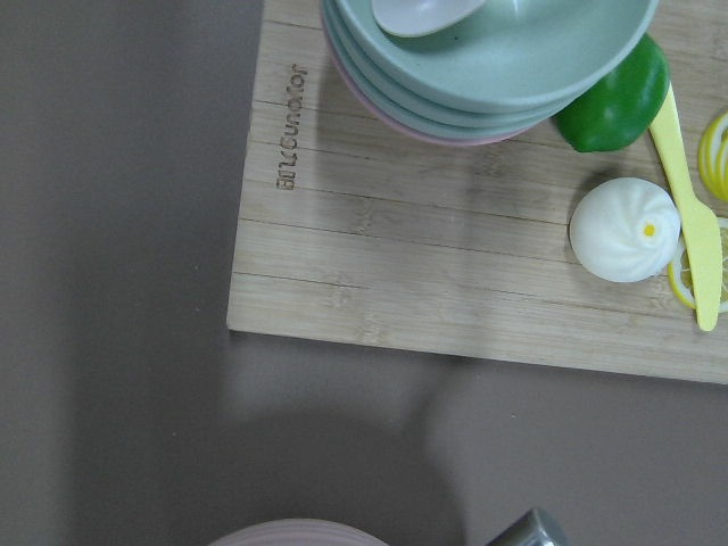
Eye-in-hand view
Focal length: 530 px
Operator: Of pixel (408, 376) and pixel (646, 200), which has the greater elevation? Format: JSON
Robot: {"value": "pixel (646, 200)"}
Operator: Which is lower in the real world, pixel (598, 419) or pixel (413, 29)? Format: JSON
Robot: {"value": "pixel (598, 419)"}
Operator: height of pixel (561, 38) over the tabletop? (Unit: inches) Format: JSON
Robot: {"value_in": 3.3}
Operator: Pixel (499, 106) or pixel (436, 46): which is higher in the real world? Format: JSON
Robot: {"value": "pixel (499, 106)"}
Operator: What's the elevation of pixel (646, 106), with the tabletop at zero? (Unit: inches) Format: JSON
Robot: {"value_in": 2.1}
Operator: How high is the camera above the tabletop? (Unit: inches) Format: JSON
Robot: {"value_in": 12.4}
